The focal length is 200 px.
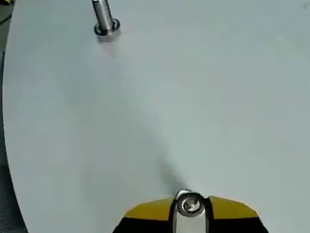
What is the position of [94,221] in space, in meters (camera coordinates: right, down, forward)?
(-0.063, 0.103, 0.176)

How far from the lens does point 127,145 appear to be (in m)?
0.204

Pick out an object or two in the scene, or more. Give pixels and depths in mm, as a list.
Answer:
- desk (265,73): 226 mm
- washer (190,205): 122 mm

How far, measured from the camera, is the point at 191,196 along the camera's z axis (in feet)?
0.403

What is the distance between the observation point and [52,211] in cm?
18.1

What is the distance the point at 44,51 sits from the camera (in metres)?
0.273

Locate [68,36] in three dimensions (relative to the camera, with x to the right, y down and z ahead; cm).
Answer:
(-13.9, -12.1, 27.9)

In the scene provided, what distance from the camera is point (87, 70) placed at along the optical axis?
0.247 metres

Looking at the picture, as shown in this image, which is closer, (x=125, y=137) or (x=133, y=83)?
(x=125, y=137)

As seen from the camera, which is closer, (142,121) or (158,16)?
(142,121)

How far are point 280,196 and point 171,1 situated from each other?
12.54 inches

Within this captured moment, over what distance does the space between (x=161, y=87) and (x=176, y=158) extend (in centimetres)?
8.2

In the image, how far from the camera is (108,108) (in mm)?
223

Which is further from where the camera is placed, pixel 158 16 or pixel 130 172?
pixel 158 16

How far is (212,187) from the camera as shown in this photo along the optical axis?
180 millimetres

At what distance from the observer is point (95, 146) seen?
0.677ft

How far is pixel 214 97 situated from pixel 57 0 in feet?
1.217

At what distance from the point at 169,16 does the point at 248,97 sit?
16.9cm
